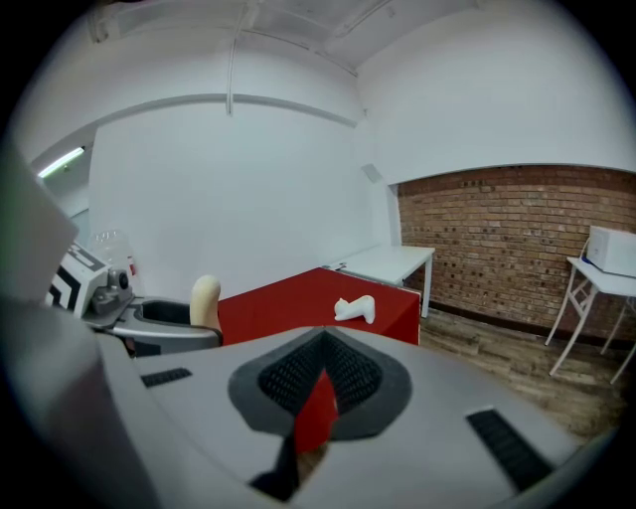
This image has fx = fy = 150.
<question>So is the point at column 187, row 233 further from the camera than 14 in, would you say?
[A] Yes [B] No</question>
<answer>A</answer>
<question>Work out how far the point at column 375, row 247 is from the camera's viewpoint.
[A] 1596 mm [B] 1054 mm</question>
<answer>A</answer>
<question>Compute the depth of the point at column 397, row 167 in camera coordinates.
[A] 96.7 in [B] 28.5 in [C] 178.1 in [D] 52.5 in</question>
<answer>D</answer>
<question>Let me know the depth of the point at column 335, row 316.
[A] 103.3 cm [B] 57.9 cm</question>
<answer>B</answer>
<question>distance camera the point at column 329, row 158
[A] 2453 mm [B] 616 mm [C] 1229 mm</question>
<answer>C</answer>
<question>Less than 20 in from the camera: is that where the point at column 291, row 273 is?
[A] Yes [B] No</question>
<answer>B</answer>
